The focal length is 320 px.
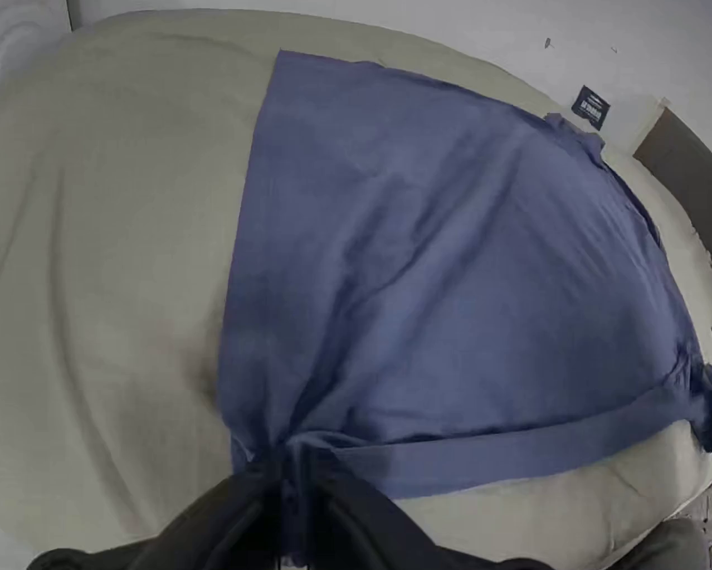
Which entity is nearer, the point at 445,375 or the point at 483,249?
the point at 445,375

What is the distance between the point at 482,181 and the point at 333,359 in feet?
0.705

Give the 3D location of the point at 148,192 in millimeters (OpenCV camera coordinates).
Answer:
(-133, -65, 172)

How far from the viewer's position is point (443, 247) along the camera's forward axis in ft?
0.652

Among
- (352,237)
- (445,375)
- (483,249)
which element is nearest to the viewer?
(445,375)

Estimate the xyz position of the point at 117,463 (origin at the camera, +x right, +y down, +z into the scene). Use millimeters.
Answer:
(-99, 75, 92)

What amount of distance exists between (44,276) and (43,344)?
4.7cm

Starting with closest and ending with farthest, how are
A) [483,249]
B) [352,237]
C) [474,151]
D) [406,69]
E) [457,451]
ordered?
[457,451] < [352,237] < [483,249] < [474,151] < [406,69]

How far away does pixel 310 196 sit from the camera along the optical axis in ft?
0.653

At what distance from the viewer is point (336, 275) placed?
6.56 inches

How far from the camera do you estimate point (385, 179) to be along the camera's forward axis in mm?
227

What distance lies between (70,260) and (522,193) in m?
0.369

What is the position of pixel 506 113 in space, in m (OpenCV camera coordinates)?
(0.242, -0.268, 0.422)

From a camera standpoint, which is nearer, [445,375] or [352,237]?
[445,375]

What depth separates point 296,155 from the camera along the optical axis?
221mm

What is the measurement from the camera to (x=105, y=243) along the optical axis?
0.145 metres

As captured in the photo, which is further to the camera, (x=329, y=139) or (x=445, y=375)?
(x=329, y=139)

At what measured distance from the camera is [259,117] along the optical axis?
244 mm

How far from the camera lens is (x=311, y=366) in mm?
135

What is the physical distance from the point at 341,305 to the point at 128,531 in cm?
14.9

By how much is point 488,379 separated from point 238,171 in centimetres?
20.4

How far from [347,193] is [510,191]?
0.169 metres

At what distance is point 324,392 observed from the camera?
0.135 metres
